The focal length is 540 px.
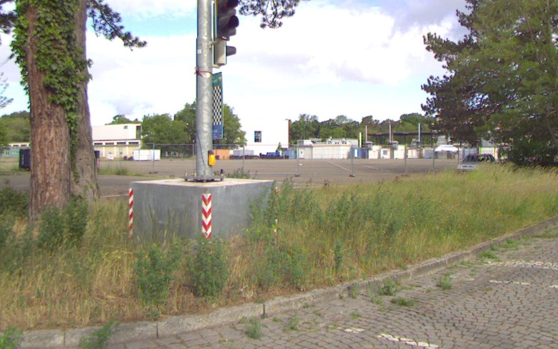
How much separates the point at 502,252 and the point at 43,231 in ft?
22.0

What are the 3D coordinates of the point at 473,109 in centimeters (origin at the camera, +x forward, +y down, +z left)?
(3959, -456, -1403)

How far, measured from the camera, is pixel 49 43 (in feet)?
27.4

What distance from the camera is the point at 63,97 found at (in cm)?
859

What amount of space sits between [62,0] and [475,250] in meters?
7.65

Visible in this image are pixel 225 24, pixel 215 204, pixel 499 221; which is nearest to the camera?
pixel 215 204

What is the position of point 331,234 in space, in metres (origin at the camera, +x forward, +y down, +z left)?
(7.44, 0.77, -0.70)

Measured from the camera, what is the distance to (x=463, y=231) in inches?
364

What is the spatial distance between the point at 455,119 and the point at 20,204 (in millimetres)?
36226

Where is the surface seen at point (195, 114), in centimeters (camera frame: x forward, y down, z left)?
(709, -76, 110)

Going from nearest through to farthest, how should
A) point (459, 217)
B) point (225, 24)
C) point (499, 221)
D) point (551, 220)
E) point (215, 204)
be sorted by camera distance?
point (215, 204) → point (225, 24) → point (459, 217) → point (499, 221) → point (551, 220)

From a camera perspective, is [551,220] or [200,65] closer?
[200,65]

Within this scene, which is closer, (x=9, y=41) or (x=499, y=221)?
(x=9, y=41)

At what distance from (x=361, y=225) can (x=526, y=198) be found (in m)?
7.13

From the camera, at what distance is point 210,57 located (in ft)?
23.5

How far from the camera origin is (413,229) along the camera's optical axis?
27.7 ft

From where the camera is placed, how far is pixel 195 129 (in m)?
7.12

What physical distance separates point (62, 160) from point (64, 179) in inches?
11.7

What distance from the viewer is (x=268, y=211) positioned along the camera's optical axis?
721 cm

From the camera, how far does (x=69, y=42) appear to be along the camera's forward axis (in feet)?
28.5

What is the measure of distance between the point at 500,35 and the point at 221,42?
27873mm

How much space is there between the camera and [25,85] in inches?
337
